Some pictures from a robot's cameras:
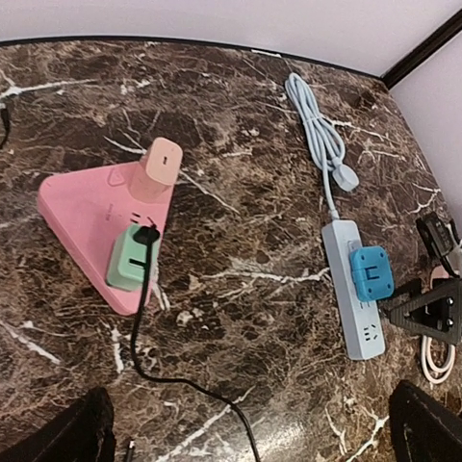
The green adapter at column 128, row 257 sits 15.3cm from the gripper's fingertips.
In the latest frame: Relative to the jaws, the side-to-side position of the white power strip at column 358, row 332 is 12.7cm to the right.
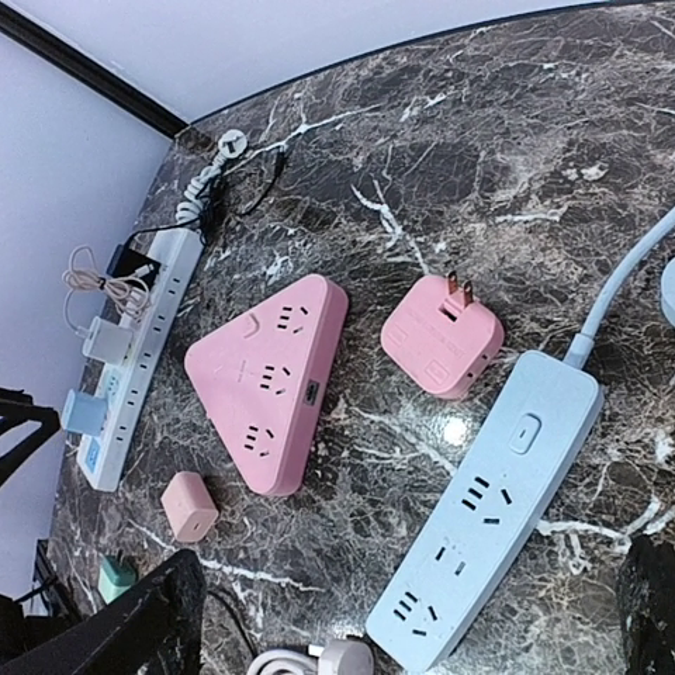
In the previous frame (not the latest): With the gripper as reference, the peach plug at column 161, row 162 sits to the left.
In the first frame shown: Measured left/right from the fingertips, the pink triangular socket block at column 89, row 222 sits 12.9cm to the left.
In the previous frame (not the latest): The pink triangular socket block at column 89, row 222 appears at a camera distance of 24.9cm.
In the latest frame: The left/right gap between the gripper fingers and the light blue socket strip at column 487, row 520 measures 3.6cm to the right.
